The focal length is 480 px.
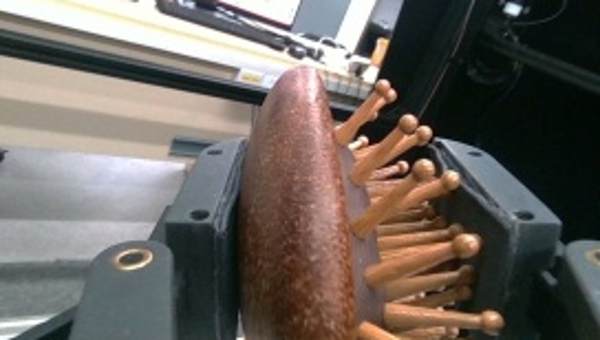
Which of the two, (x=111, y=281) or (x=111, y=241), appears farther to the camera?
(x=111, y=241)

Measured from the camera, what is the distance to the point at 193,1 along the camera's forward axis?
1577 mm

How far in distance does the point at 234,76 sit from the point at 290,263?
1381 millimetres

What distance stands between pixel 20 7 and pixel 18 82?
0.213 metres

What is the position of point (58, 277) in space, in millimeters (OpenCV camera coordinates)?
(-675, 299, 1335)

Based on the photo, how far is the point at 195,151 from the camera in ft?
5.015

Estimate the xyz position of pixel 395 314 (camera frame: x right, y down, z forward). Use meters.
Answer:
(0.017, 0.026, 0.087)

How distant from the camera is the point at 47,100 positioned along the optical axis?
1229mm

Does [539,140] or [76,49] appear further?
[539,140]

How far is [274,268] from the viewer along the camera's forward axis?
0.248ft

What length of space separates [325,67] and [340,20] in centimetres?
338.6

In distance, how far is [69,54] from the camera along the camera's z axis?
881mm

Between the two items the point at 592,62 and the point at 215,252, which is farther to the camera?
the point at 592,62

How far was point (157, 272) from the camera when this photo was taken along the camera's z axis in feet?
0.224

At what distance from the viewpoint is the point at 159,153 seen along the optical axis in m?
1.478

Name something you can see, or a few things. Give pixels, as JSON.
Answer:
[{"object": "ball-tipped bristles", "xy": [415, 217]}]

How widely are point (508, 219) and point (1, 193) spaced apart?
5.864 feet

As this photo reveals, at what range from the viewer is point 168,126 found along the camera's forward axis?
1.438m
